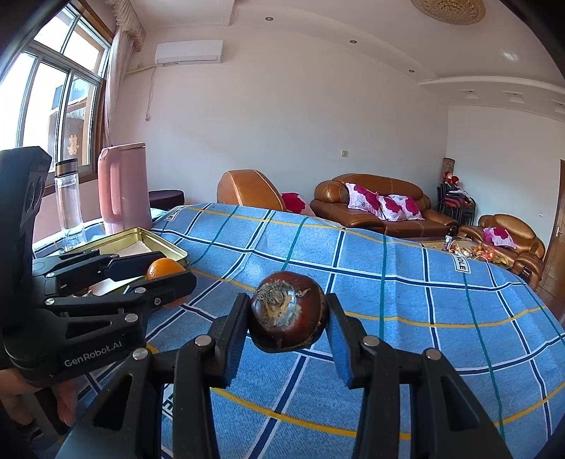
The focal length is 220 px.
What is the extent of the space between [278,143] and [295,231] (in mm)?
2330

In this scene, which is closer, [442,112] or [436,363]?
[436,363]

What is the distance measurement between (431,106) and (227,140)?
3.692 m

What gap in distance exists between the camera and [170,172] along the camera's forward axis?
2.155 metres

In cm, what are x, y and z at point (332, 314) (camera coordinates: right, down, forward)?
(2.3, 3.4, 9.8)

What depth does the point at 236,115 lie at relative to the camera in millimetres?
2126

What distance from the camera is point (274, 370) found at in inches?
6.91

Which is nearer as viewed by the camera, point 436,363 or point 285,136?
point 436,363

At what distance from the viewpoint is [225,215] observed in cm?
44.4

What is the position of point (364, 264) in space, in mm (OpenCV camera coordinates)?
(124, 33, 321)

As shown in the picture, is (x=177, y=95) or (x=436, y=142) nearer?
(x=177, y=95)

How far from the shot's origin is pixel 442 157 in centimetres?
323.0

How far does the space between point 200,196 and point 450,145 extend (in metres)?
4.559

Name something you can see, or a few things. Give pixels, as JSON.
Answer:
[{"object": "window", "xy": [53, 105]}]

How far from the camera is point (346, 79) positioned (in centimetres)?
225.8

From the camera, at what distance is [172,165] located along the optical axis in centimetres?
213.0

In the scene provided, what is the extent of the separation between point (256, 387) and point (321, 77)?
3073mm

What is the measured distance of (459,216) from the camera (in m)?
2.686
